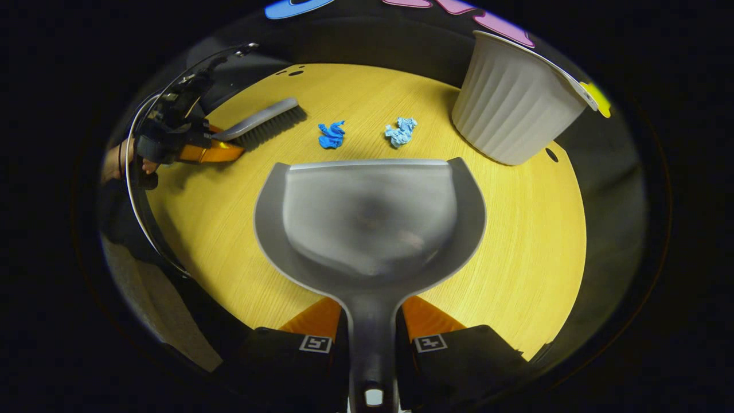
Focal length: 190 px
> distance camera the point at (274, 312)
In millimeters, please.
The depth of the point at (274, 312) is 160 millimeters.
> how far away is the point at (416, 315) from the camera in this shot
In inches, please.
From the lens, the point at (416, 315) is about 4 inches away.
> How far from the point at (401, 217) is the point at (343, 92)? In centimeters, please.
A straight line from the point at (343, 92) to the point at (401, 217) would be 36 centimeters long.
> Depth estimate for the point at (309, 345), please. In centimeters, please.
From where the picture was taken, the point at (309, 345) is about 6 centimeters away.
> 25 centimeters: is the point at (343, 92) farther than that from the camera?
yes
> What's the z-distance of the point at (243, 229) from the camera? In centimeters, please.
From the lens, the point at (243, 229) is about 20 centimeters away.
